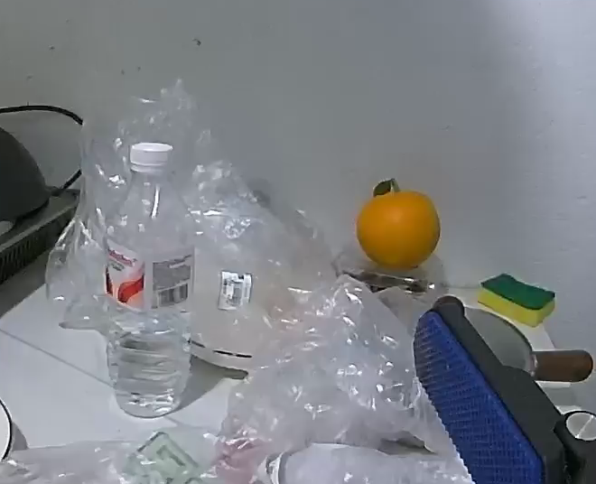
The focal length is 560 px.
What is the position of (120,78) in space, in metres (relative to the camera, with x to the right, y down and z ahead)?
(-0.243, -0.224, 0.713)

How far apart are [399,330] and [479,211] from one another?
38.0 centimetres

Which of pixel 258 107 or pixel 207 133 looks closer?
pixel 207 133

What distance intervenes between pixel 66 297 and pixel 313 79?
39.5 cm

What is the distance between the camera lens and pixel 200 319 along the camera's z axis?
0.503 m

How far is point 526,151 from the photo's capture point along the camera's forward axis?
0.665 metres

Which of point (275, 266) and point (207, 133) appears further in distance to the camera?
point (207, 133)

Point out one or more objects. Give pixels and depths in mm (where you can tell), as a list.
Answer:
- large orange (398, 228): 604 mm
- clear water bottle (149, 283)
- sponge (518, 297): 654 mm

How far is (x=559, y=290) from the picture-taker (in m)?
0.720

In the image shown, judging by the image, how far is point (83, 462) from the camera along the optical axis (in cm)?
35.0

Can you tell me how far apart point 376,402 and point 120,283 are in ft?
0.683

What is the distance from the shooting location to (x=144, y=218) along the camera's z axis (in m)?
0.398

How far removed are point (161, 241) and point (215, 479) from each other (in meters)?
0.176

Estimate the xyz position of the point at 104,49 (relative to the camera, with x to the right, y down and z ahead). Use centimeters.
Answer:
(-26.6, -26.5, 70.2)

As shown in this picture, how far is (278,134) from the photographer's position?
0.707m

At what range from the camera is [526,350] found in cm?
45.7

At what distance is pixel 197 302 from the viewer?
0.505m
